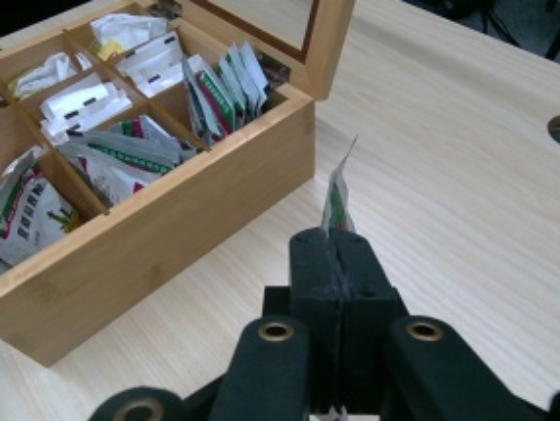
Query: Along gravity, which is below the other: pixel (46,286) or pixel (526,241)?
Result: pixel (526,241)
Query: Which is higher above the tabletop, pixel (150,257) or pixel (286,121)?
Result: pixel (286,121)
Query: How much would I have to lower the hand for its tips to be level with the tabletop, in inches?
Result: about 6.2 inches
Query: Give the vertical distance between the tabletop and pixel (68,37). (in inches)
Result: about 2.8 inches
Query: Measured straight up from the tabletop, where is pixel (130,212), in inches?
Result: about 2.9 inches
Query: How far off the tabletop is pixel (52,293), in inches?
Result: about 2.2 inches
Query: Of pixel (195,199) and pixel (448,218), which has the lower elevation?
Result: pixel (448,218)
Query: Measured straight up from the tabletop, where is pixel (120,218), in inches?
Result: about 2.9 inches
